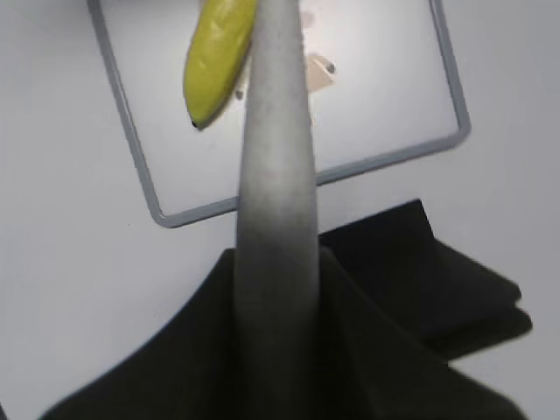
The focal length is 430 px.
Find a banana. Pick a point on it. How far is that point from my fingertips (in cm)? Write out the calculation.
Where the fingertips would meet: at (277, 283), depth ≈ 12.1 cm
Banana: at (220, 41), depth ≈ 25.3 cm
Ahead = object depth − fingertip depth = 25.3 − 12.1 = 13.2 cm
Right of the fingertips ≈ -3.4 cm
Down from the fingertips ≈ -11.5 cm
Total distance = √(ahead² + right² + down²) = √(13.2² + (-3.4)² + (-11.5)²) = 17.8 cm
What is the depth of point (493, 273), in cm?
21.0
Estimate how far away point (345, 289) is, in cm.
9.4
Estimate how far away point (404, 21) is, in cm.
27.5
